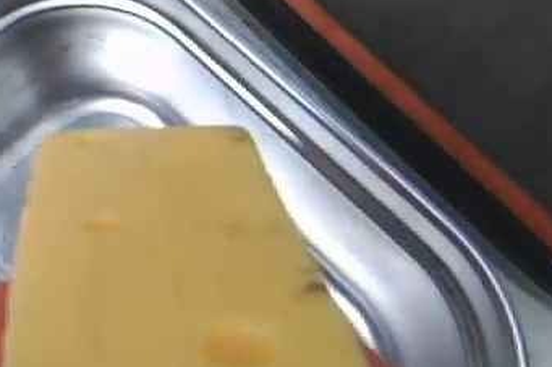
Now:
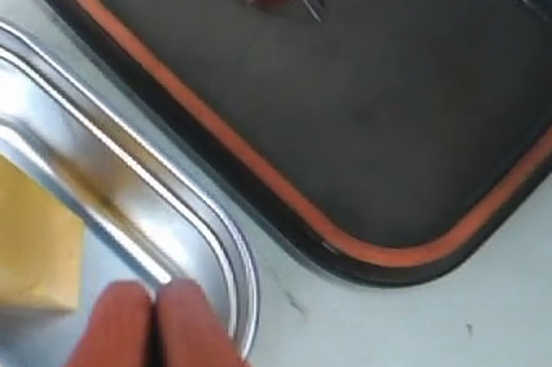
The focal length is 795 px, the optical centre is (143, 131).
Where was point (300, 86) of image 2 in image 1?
[519, 54]
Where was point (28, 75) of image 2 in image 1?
[176, 39]
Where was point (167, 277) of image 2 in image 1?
[348, 302]
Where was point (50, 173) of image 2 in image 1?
hidden
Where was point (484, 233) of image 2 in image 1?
out of view
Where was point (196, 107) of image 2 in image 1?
[386, 82]
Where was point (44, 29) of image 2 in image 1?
out of view
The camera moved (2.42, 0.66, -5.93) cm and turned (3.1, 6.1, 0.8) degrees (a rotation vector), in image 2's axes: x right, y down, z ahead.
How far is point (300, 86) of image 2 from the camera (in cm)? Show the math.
Same point in image 1: (519, 54)
Lens distortion: small
With the camera's turn undone = (519, 54) rotated by (-3.1, -6.1, -0.8) degrees = (418, 95)
Parallax in x = 418 - 300 = 118 px
Pixels from centre = 418 - 143 = 275 px
Depth = (focal length · move right - pixels from centre · move ahead) / parallax = (795 · 2.42 - 275 · (-5.93)) / 118 = (1923.9 - (-1630.75)) / 118 = 3554.65 / 118 = 30.1 cm
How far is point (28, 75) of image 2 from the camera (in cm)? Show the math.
Same point in image 1: (176, 39)
Lens distortion: small
With the camera's turn undone = (176, 39) rotated by (-3.1, -6.1, -0.8) degrees = (90, 82)
Parallax in x = 90 - 28 = 62 px
Pixels from centre = 90 - 143 = -53 px
Depth = (focal length · move right - pixels from centre · move ahead) / parallax = (795 · 2.42 - (-53) · (-5.93)) / 62 = (1923.9 - 314.29) / 62 = 1609.61 / 62 = 26.0 cm
